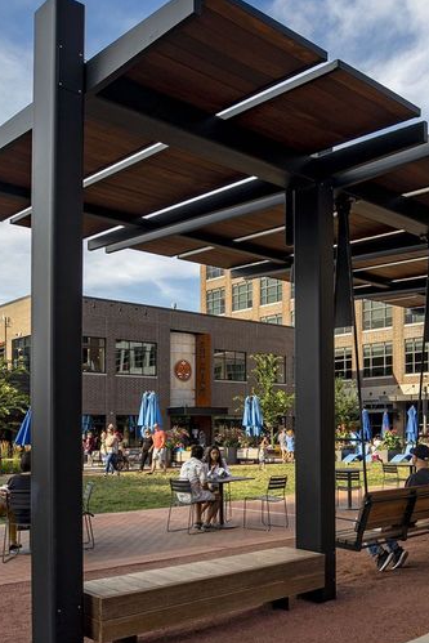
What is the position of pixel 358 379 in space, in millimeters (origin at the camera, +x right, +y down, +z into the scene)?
(1320, 530, 6802)

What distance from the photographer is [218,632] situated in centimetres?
614

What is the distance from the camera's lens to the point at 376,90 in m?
5.93

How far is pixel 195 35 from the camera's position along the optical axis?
17.2ft

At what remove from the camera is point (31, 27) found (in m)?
5.92

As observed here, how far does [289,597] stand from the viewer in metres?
6.77

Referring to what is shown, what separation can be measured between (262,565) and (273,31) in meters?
4.36

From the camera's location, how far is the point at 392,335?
200 feet

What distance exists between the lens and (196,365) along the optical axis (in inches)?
1999

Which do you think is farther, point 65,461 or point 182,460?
point 182,460

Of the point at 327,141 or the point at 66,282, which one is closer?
the point at 66,282

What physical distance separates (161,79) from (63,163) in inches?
41.4

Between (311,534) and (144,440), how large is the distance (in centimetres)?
2272

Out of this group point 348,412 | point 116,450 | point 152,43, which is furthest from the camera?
point 348,412

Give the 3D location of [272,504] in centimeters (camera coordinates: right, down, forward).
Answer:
(131, 415, 1683)

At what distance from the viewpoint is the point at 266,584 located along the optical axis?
651cm

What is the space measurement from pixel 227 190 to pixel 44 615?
479cm

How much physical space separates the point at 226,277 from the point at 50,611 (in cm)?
6785

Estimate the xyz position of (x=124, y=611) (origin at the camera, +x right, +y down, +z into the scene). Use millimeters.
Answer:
(-653, 2099, 5391)

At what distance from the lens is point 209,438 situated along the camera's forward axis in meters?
47.9

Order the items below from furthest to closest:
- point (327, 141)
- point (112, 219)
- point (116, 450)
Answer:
point (116, 450)
point (112, 219)
point (327, 141)

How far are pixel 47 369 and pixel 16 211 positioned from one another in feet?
11.8
